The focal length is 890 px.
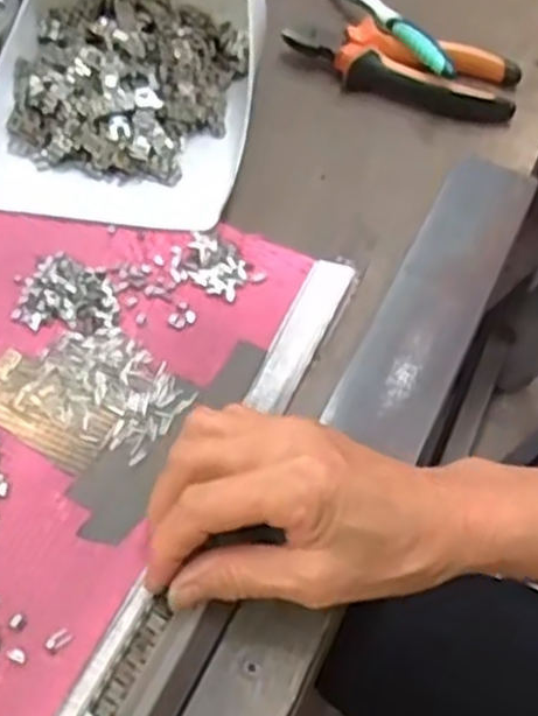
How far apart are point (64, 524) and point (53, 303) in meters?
0.118

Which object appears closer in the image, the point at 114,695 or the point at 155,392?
the point at 114,695

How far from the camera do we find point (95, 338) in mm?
445

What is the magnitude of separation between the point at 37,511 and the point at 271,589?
0.114m

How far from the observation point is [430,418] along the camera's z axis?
447 millimetres

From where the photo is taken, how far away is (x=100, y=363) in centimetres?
43.8

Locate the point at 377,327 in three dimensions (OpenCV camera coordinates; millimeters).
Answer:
(56, -16, 468)

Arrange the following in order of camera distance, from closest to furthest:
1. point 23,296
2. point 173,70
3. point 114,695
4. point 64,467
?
point 114,695
point 64,467
point 23,296
point 173,70

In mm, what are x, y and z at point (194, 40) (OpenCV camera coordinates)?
(-46, -196, 534)

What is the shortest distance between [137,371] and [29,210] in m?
0.124

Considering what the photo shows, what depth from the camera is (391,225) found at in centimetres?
51.5

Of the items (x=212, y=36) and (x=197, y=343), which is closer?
(x=197, y=343)

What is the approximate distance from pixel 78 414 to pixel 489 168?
0.908ft

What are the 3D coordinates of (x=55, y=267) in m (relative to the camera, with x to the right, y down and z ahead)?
(-0.113, -0.048, 0.467)

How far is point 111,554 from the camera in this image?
39.0 centimetres

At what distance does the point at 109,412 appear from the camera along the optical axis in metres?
0.426

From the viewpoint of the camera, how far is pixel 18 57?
514 mm

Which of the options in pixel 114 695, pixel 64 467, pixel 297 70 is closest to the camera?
pixel 114 695

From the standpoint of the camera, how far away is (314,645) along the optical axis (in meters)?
0.386

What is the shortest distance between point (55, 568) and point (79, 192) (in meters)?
0.217

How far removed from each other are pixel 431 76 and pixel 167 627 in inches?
14.40

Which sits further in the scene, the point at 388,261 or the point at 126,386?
the point at 388,261

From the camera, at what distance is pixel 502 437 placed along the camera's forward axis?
1238 millimetres
